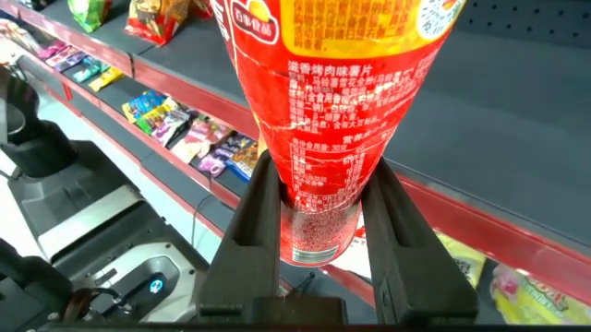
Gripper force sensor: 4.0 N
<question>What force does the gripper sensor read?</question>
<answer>4.0 N</answer>
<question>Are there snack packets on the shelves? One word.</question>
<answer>Yes</answer>
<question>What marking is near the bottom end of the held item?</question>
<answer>There is a barcode on a pale patch near its bottom end.</answer>
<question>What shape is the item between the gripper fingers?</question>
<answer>A cylinder</answer>
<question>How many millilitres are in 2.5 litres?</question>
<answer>There are 2,500 millilitres in 2.5 litres.</answer>
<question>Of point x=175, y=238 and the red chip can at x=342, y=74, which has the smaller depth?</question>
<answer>The red chip can at x=342, y=74</answer>
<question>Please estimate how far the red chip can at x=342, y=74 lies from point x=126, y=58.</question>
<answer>710 millimetres</answer>
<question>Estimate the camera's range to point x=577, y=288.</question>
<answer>253 millimetres</answer>
